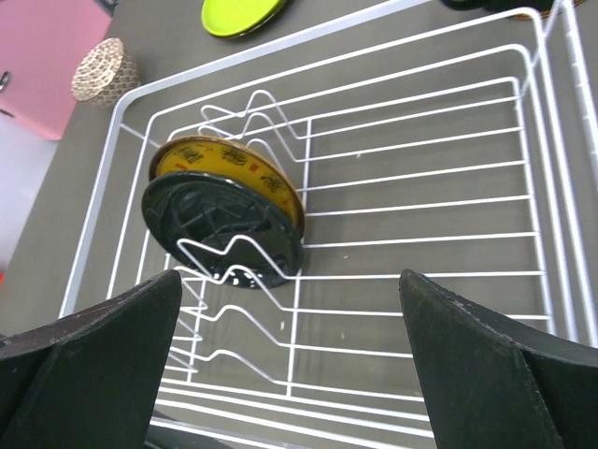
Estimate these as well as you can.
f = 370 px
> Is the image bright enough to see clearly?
Yes, the scene is evenly lit and reasonably clear.
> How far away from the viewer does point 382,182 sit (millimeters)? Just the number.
349
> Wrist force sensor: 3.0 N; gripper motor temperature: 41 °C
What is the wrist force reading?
The wrist force sensor reads 3.0 N.
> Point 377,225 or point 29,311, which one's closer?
point 377,225
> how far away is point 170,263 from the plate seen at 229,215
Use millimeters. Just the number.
181
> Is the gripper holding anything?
No, the gripper's fingers are open and empty.
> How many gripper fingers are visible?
Two
